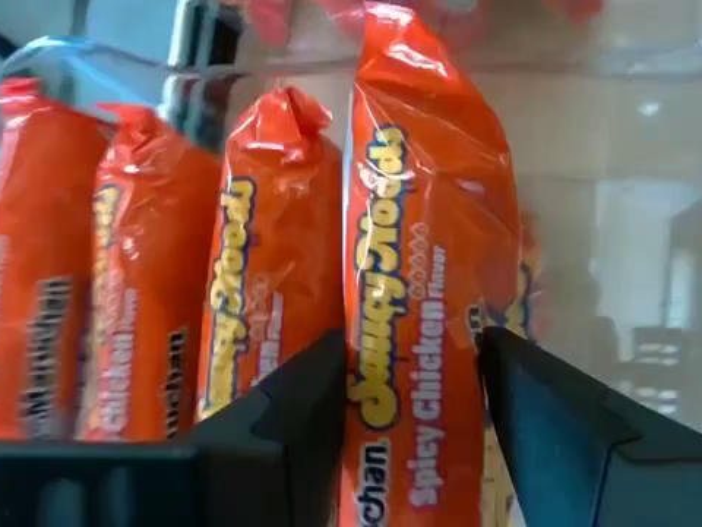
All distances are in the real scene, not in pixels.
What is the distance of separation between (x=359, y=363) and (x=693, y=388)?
147 millimetres

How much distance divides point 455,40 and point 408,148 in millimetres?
145

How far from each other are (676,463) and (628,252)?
0.493ft

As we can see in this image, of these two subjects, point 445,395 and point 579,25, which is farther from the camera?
point 579,25

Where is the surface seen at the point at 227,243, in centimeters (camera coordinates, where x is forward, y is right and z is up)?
(10.3, -2.6, 0.4)

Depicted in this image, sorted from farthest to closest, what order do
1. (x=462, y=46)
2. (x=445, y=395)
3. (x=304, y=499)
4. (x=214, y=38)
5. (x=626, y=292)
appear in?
(x=214, y=38) → (x=462, y=46) → (x=626, y=292) → (x=445, y=395) → (x=304, y=499)

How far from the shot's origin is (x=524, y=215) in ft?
0.630

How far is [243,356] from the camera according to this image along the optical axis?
0.325ft

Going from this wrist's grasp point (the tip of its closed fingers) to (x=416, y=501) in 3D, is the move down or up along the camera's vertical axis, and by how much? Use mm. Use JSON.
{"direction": "down", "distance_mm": 22}

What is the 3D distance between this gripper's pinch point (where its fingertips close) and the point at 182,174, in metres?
0.073

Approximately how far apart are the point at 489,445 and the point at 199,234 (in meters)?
0.083

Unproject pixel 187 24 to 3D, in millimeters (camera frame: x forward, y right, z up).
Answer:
(262, -88, 130)

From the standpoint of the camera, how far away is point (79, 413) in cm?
12.8

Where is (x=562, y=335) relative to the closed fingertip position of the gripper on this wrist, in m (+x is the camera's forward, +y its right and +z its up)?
(0.074, 0.067, -0.009)

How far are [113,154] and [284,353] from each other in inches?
2.64

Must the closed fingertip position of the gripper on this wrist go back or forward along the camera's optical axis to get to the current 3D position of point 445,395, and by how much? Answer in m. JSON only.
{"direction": "back", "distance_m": 0.023}

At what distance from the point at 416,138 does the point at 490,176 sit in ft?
0.055

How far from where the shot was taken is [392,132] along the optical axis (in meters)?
0.093

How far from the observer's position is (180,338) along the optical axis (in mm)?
117

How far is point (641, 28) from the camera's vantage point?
18.0 cm

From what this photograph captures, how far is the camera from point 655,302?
0.171 meters

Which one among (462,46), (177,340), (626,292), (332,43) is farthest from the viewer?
(332,43)

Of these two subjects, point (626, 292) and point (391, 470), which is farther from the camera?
point (626, 292)

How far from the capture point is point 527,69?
19.6 cm

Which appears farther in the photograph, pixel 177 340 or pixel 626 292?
pixel 626 292

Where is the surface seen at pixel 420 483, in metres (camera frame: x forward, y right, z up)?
(0.083, 0.012, -0.039)

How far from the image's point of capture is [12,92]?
0.140 metres
